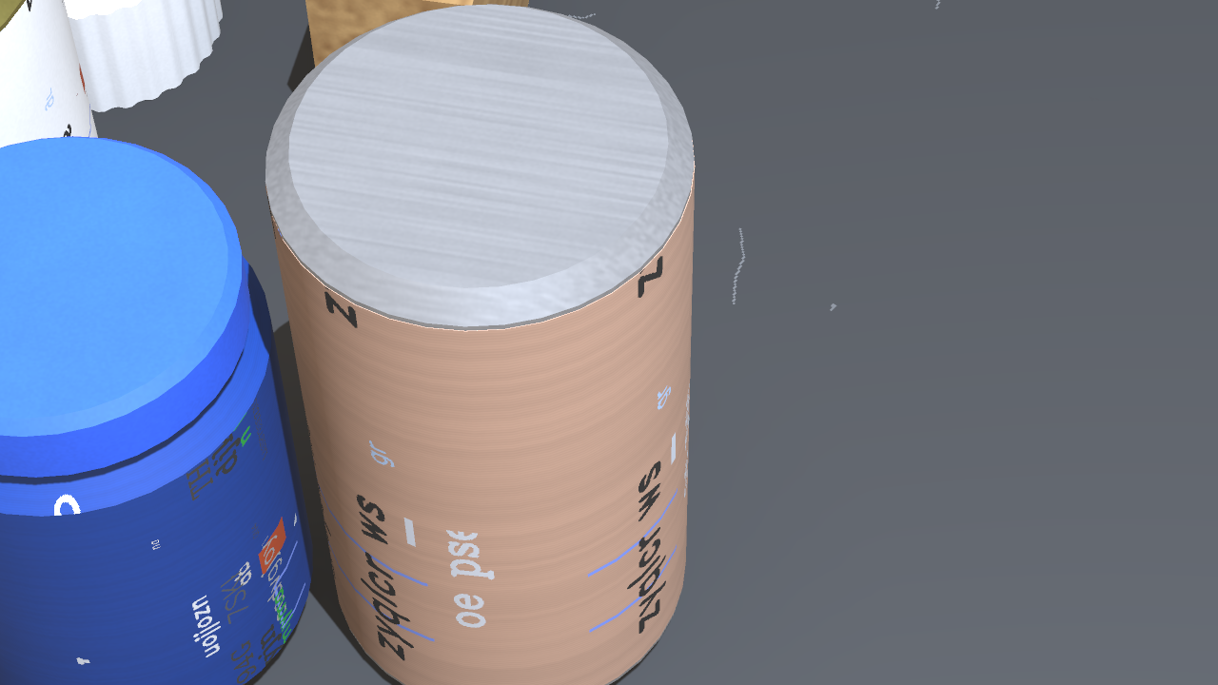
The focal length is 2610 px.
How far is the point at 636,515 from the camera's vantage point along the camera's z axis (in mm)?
439

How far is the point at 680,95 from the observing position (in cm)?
57.0

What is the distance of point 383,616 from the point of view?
460 mm

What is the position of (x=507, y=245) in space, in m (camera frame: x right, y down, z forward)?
(-0.015, -0.014, 0.386)

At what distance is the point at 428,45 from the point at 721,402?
0.133 m

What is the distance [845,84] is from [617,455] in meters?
0.176

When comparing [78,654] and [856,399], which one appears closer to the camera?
[78,654]

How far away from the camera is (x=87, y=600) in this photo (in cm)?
43.5

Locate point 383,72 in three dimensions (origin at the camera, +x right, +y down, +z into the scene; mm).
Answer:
(-35, -42, 408)

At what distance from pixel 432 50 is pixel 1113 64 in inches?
8.47

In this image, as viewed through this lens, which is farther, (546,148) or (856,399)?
(856,399)

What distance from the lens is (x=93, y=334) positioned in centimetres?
41.1

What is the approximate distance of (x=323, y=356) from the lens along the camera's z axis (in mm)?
406

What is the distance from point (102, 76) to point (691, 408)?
5.89 inches

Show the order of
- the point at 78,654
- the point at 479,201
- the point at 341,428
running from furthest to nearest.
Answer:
the point at 78,654
the point at 341,428
the point at 479,201

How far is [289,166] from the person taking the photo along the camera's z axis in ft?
1.300

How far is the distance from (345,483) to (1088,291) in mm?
178

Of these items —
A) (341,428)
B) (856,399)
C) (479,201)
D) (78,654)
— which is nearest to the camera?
(479,201)

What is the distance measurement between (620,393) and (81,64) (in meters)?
0.200

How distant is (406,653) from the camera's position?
0.465m

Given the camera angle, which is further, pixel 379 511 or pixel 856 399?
pixel 856 399

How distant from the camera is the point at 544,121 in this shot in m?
0.401

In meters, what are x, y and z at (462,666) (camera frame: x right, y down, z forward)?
(-0.026, 0.057, 0.461)
